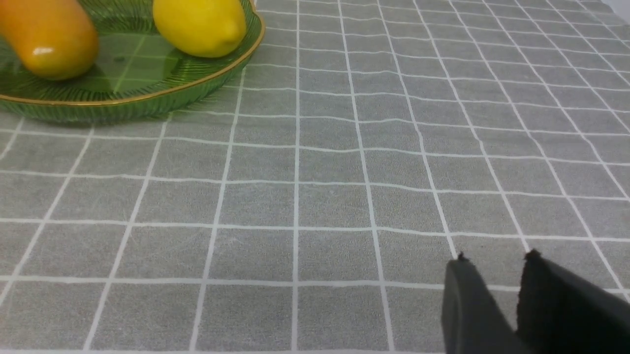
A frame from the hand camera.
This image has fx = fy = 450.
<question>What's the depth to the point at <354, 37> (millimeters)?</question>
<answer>465</answer>
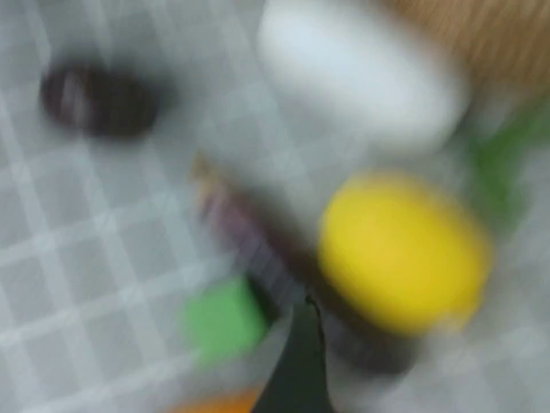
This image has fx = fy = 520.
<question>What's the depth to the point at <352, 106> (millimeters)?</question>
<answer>284</answer>
